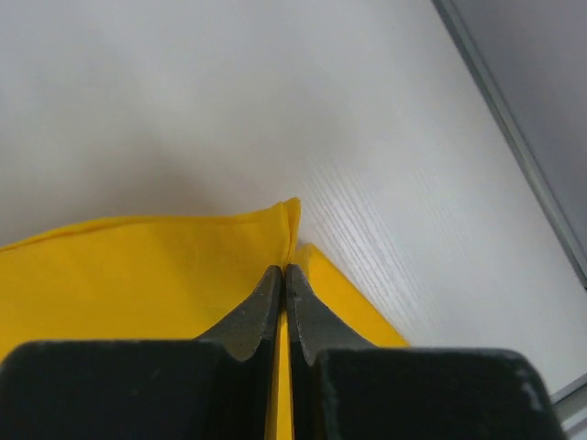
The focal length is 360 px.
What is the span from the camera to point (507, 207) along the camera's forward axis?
1.121ft

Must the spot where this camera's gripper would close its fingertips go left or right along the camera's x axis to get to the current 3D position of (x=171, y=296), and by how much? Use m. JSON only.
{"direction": "left", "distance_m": 0.094}

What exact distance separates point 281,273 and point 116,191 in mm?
234

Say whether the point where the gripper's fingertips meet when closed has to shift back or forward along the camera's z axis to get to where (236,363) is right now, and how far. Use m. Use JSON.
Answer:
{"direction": "back", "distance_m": 0.108}

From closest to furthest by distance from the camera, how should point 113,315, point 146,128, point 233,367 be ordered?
point 233,367 < point 113,315 < point 146,128

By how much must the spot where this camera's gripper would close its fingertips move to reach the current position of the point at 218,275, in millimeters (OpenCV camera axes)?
(-57, 23, 146)

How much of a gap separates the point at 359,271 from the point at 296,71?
0.189 meters

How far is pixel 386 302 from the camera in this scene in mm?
333

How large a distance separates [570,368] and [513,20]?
340 millimetres

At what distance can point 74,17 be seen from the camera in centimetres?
30.2

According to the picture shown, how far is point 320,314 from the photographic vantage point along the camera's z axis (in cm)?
9.3

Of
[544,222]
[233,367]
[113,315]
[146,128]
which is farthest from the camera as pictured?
[544,222]

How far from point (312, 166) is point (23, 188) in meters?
0.249

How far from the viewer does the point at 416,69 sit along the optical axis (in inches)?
12.91

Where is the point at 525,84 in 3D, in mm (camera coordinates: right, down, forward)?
(223, -133, 342)

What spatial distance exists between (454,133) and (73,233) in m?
0.344

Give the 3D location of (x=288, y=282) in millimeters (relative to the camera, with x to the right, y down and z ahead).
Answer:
(-2, 20, 122)

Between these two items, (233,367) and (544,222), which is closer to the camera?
(233,367)

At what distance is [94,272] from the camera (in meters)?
0.283

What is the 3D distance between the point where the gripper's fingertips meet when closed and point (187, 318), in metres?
0.172

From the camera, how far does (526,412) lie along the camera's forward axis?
0.099 ft

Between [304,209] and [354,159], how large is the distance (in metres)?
0.065

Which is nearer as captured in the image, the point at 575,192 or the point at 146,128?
the point at 146,128

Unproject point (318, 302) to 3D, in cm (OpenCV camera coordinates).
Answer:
(0.7, 2.3, 10.2)

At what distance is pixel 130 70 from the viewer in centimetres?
30.7

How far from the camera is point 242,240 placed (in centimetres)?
30.3
